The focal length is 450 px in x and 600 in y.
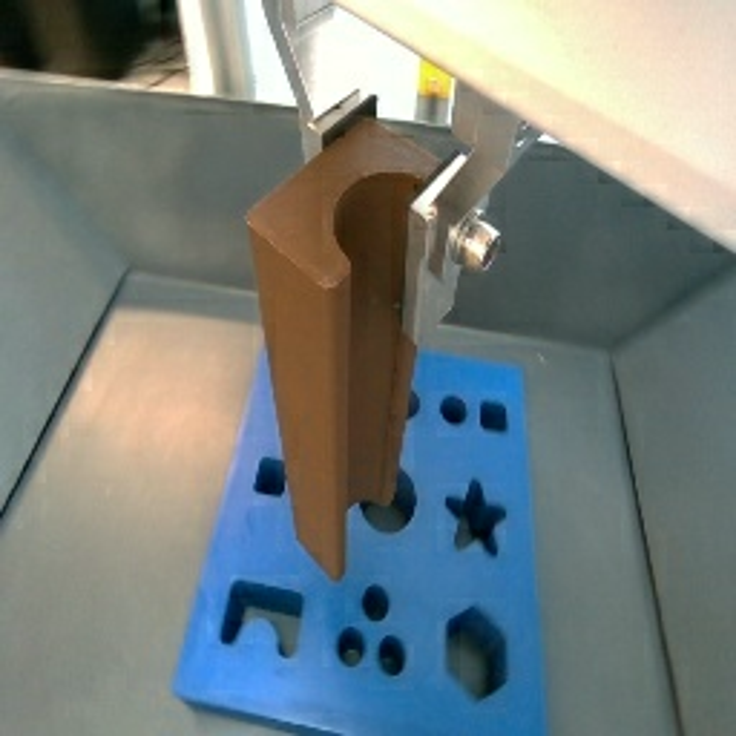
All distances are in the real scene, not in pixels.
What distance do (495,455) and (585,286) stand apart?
176 millimetres

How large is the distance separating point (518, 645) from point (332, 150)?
26.8cm

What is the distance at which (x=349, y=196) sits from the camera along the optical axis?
0.117m

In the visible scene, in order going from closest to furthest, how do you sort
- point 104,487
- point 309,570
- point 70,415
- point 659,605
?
1. point 309,570
2. point 659,605
3. point 104,487
4. point 70,415

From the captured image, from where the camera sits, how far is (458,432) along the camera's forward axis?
36.1 cm

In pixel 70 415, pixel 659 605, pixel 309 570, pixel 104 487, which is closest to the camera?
pixel 309 570

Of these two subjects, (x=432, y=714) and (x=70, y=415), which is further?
(x=70, y=415)

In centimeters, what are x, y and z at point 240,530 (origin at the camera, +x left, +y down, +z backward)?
(8.6, 8.8, -32.1)

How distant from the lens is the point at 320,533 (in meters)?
0.179

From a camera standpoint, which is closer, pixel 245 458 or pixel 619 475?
pixel 245 458

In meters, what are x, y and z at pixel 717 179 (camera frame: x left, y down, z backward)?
(-0.049, -0.019, -0.060)

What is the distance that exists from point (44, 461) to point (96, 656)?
0.488 ft

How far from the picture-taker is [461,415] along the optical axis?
0.380 m

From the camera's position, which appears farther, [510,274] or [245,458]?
[510,274]

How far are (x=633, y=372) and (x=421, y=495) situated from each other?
24.8 cm

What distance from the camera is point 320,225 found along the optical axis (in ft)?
0.359

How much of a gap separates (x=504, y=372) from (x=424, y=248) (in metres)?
0.300

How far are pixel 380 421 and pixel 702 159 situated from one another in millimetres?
130

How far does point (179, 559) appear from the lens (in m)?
0.359

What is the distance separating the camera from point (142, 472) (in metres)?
0.393

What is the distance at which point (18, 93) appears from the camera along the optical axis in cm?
40.9

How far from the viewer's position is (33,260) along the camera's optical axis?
0.421 m

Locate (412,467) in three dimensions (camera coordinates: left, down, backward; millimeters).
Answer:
(-41, 58, -346)
